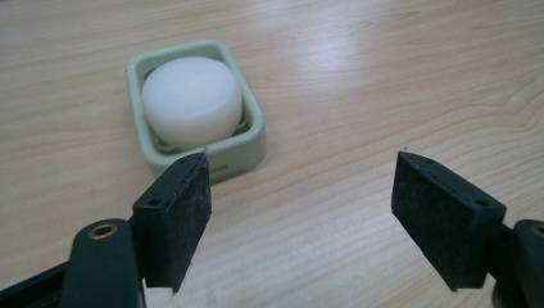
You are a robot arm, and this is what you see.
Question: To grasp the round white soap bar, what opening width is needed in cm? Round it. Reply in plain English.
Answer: To grasp the round white soap bar, the gripper must open about 6 cm.

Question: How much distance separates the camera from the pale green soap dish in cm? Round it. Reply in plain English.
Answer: Measured from the camera, the pale green soap dish is 19 cm away.

